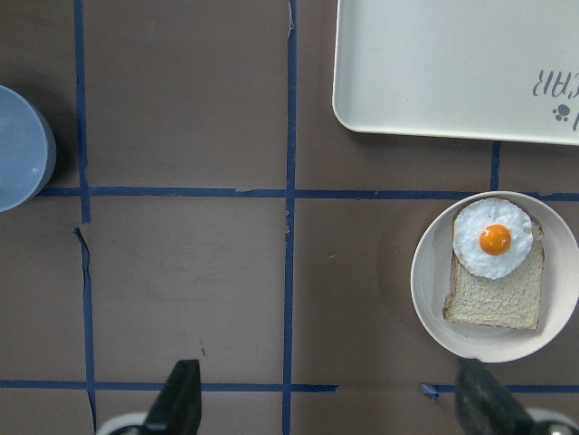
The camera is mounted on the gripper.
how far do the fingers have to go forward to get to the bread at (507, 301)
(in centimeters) 32.9 centimetres
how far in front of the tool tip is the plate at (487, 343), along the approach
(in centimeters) 33.5 centimetres
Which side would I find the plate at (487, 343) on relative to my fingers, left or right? right
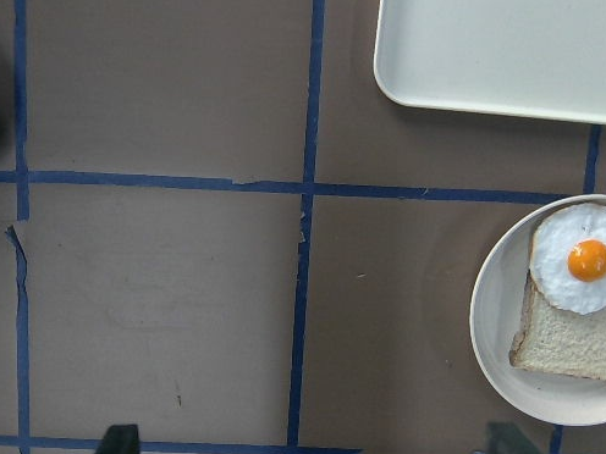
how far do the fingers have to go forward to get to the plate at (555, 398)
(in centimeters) 33.2 centimetres
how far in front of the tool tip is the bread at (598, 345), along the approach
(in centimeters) 32.3 centimetres
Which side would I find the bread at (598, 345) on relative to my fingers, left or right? right
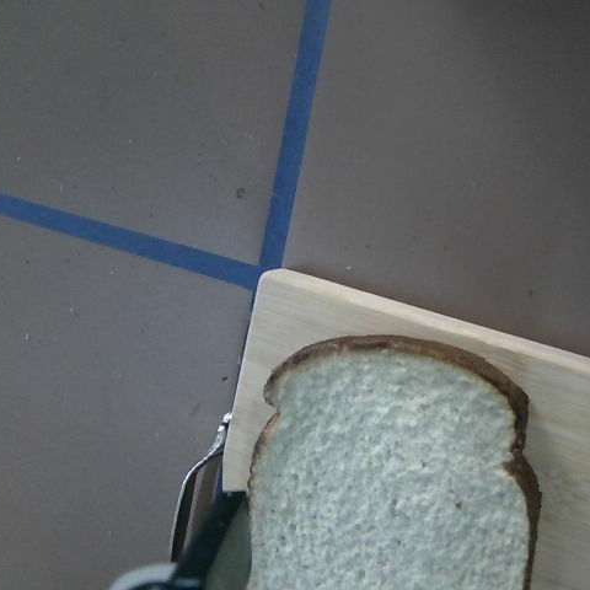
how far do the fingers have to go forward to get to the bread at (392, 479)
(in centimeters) 2.8 centimetres
